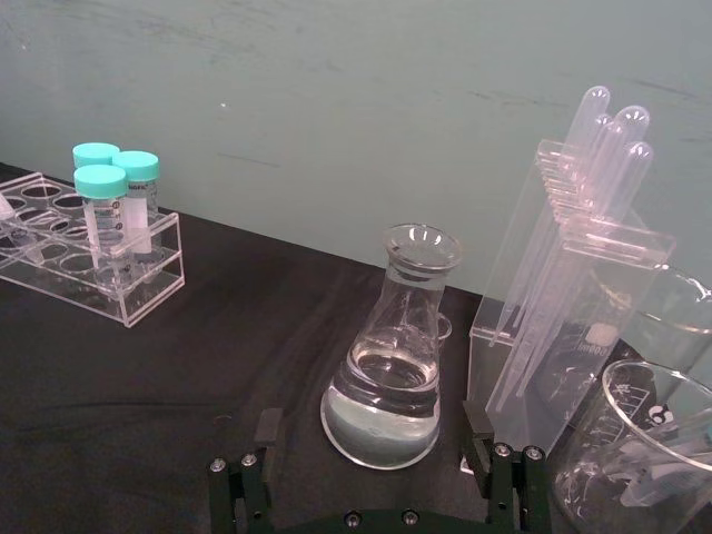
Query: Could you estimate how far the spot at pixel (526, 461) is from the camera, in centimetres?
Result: 12.9
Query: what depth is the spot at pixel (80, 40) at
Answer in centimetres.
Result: 75.2
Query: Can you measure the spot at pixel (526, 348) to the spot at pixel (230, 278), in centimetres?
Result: 29.4
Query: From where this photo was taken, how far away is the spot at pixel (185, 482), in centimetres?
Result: 26.1
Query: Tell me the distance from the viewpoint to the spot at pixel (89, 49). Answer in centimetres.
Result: 75.6
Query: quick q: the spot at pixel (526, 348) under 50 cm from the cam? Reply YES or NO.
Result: YES.
